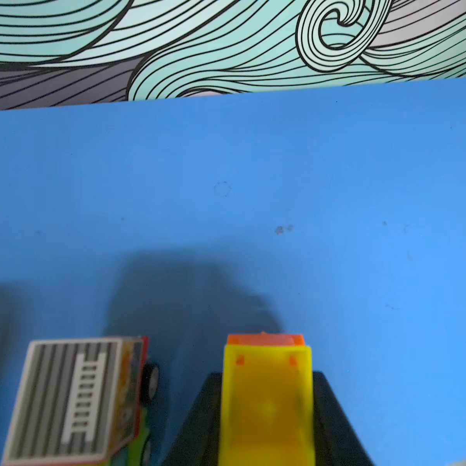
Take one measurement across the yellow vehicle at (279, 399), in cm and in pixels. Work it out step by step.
True size ≈ 2.7 cm
Opposite edges: (221, 399), (313, 399)
Size in pixels = 313 − 221 = 92 px
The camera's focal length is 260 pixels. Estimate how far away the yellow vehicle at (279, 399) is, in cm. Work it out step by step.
Distance from the camera = focal length × true size ÷ size in pixels = 260 × 2.7 ÷ 92 = 7.6 cm
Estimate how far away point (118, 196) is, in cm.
13.5
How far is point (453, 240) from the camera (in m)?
0.144
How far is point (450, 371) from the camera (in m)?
0.119
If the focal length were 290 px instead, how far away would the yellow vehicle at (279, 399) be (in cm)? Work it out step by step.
Distance from the camera = focal length × true size ÷ size in pixels = 290 × 2.7 ÷ 92 = 8.5 cm
